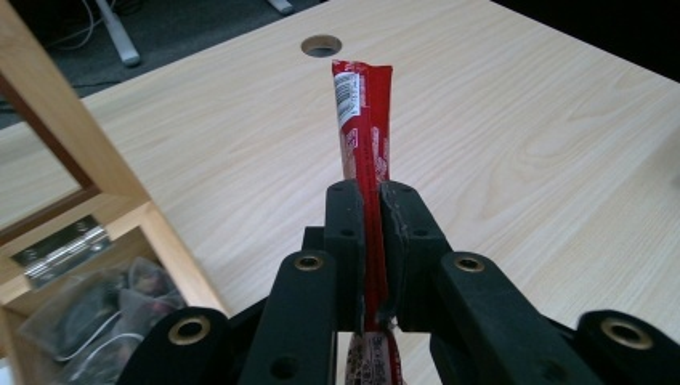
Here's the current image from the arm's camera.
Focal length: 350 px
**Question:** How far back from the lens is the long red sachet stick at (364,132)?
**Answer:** 115 millimeters.

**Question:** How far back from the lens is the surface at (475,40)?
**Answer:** 425 millimeters.

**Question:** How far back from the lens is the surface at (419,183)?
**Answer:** 294 millimeters.

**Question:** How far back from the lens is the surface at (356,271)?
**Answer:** 79 millimeters.

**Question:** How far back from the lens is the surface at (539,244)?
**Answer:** 260 millimeters.

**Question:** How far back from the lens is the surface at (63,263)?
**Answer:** 176 millimeters.

